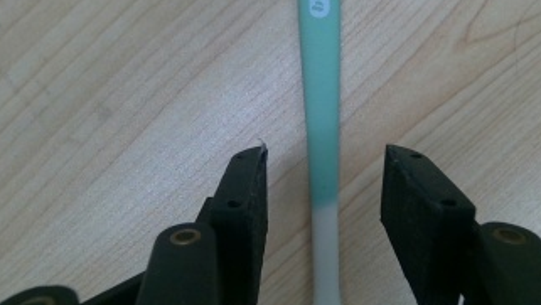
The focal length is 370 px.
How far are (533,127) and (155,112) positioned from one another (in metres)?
0.136

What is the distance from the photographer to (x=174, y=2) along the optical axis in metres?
0.137

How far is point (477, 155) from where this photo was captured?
0.127m

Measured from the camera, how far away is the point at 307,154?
13.2 centimetres

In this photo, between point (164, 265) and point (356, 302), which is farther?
point (356, 302)

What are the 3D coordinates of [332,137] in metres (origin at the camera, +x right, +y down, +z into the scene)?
(0.022, -0.005, 0.129)

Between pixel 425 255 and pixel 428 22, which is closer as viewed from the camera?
pixel 425 255

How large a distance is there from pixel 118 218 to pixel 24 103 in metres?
0.057

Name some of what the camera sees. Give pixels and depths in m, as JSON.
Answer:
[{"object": "teal-and-white plastic spatula handle", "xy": [321, 122], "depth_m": 0.129}]

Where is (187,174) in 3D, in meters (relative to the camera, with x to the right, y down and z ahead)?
(-0.030, 0.008, 0.136)

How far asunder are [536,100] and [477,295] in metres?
0.093

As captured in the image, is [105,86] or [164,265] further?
[105,86]

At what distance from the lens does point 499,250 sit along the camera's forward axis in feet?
0.203

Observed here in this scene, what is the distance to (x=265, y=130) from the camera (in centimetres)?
13.3

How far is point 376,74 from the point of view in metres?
0.130

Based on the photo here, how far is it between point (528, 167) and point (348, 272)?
7.4 cm

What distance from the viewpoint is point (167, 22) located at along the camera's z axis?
13.7cm

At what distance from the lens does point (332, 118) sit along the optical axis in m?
0.129
